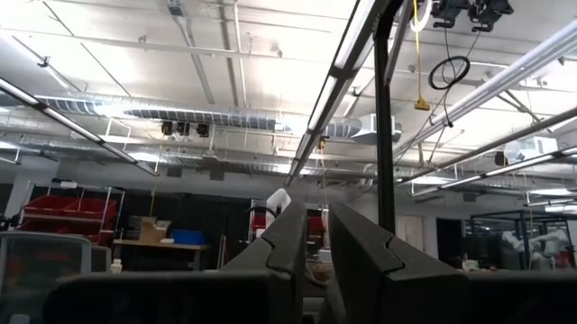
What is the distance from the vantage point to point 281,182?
519.6 cm

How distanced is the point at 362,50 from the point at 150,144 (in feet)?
12.509

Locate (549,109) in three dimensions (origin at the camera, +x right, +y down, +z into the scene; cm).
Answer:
(286.7, -61.2, 319.9)

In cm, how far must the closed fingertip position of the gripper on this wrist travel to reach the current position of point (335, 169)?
491.9

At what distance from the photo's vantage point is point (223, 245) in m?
4.357

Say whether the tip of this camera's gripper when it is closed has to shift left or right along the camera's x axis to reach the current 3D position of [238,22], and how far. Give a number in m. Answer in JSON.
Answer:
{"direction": "left", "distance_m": 0.459}

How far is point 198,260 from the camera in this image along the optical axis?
3961 millimetres

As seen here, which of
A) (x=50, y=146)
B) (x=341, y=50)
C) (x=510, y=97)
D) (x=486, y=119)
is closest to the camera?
(x=341, y=50)

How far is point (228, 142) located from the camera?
462.9 centimetres

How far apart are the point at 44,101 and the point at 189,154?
1.887 m

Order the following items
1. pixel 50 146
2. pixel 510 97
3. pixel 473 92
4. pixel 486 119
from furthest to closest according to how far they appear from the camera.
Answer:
pixel 50 146 > pixel 486 119 > pixel 510 97 > pixel 473 92

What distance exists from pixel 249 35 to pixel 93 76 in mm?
2038

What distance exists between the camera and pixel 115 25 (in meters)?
2.588

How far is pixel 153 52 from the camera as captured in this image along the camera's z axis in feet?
9.754

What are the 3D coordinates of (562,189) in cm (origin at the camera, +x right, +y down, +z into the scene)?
(426.4, 39.2, 453.8)

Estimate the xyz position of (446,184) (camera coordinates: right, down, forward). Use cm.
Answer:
(258.8, 33.9, 481.4)

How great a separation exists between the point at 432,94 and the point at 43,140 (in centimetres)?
527.6

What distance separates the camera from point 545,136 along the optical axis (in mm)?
3747

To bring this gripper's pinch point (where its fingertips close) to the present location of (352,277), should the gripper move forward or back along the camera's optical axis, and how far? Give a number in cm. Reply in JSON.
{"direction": "back", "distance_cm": 3.0}

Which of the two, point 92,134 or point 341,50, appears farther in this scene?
point 92,134

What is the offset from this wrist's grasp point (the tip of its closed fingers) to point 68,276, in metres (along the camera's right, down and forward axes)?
(-1.085, 0.524, 1.286)

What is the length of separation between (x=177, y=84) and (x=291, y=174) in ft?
7.605

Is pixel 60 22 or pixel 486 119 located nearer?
pixel 60 22

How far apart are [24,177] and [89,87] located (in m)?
2.227

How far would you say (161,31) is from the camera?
2.646m

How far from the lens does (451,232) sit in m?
4.660

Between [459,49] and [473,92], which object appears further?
[473,92]
